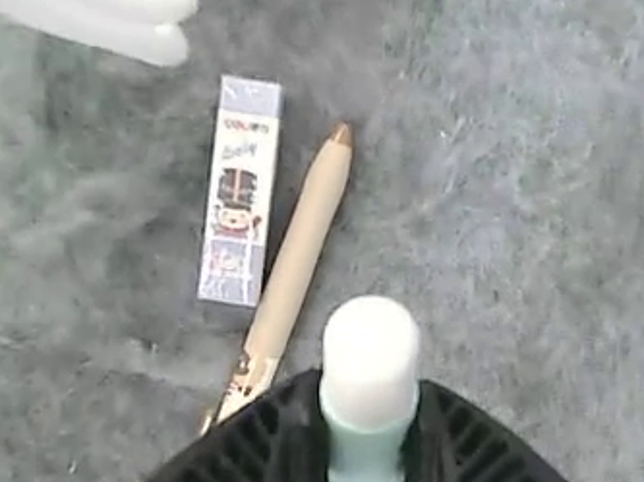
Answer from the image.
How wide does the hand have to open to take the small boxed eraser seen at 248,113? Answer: about 1.7 centimetres
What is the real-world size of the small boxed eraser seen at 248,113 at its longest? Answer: about 6.1 centimetres
